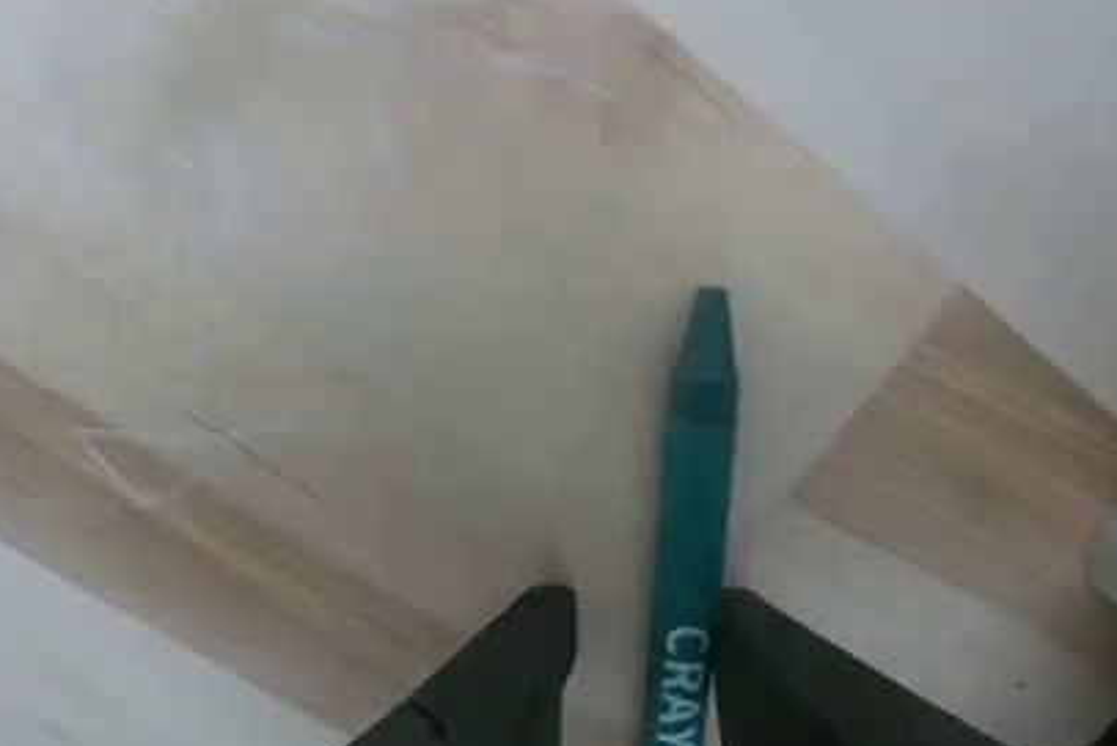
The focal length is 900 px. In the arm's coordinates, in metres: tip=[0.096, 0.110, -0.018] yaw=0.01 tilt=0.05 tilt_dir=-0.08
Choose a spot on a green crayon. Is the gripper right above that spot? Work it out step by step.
Green crayon: at (675, 617)
Going straight down, the gripper lands at: (635, 626)
Error right in the image ≈ 0.003 m
Error up in the image ≈ 0.005 m
Image right, in the arm's axes = (cos(yaw), sin(yaw)) = (cos(0.01), sin(0.01)) = (1.000, 0.010)
Image up, in the arm's axes = (-sin(yaw), cos(yaw)) = (-0.010, 1.000)
Move = error right × image right + error up × image up = 0.003 × (1.000, 0.010) + 0.005 × (-0.010, 1.000) = (0.003, 0.005) m
Target = tip + move = (0.096, 0.110) + (0.003, 0.005) = (0.099, 0.115) m
Distance to move = √(0.003² + 0.005²) = 0.006 m
Lined up (within 0.02 m)? 0.006 < 0.02, so yes
